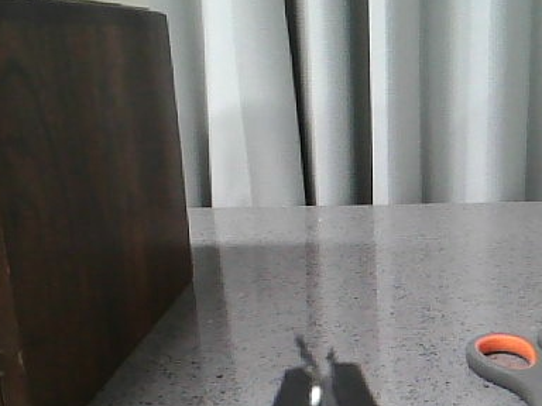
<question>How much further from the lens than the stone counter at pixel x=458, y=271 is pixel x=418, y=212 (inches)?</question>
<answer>7.4 inches.</answer>
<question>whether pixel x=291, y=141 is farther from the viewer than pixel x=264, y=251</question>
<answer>Yes.</answer>
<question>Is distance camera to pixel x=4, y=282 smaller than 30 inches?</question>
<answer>Yes.</answer>
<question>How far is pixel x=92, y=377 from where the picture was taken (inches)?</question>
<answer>14.8 inches.</answer>
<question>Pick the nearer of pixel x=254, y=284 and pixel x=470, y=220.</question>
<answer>Pixel x=254, y=284.</answer>
